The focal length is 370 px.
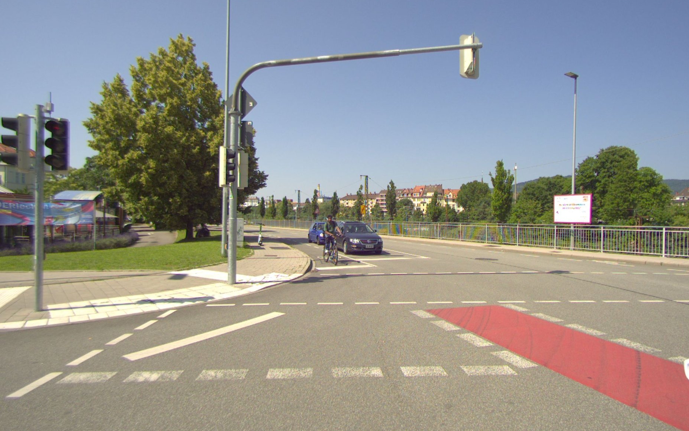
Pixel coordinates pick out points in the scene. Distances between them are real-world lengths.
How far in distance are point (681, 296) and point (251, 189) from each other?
2393 cm

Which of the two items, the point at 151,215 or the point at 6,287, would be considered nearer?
the point at 6,287

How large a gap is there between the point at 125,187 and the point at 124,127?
16.7ft

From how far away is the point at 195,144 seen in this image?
2086cm

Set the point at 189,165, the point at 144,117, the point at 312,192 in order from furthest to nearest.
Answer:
the point at 312,192 → the point at 189,165 → the point at 144,117

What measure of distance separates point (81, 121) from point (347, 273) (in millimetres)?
19935

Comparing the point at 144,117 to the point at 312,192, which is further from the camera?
the point at 312,192

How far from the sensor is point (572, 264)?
1237 cm

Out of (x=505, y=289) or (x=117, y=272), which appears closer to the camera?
(x=505, y=289)

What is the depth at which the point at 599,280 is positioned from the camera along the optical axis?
881cm

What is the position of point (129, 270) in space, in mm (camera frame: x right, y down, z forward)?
(-5278, 1300, 9055)

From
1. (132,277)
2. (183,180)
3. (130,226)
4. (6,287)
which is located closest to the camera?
(6,287)

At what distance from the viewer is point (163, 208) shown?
22.7 m

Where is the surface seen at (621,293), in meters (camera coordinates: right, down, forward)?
(5.69, 1.53, 7.47)

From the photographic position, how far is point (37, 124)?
236 inches

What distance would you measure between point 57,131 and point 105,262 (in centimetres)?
515

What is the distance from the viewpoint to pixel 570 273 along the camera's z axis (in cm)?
1009

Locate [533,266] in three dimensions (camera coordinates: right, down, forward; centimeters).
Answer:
(597, 155, 1149)

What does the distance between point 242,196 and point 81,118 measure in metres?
9.86

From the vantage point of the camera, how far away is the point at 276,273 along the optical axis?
985cm

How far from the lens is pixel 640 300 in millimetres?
6817

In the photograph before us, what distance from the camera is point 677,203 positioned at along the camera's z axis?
3047 inches

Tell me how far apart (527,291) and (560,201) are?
15.3 meters
